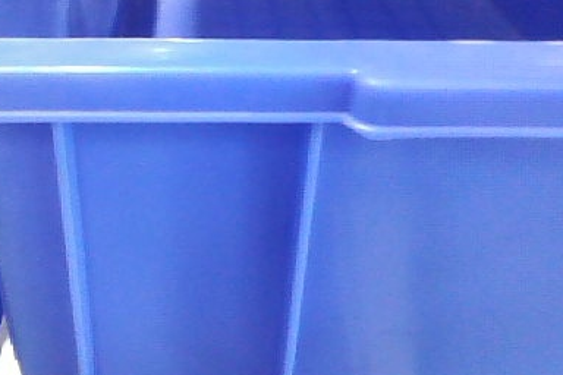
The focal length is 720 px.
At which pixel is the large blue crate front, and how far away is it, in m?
(374, 38), 0.575 m
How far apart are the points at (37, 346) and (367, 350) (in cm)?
11.1
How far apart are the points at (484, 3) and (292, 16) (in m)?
0.172
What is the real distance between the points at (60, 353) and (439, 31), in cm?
44.8
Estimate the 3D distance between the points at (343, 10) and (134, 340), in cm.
43.5
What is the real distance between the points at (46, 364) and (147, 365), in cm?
3.5
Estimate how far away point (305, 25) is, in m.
0.588
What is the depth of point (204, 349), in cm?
24.5
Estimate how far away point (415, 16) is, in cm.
60.6
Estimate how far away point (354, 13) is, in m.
0.606
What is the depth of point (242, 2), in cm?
63.8
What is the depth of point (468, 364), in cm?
24.5
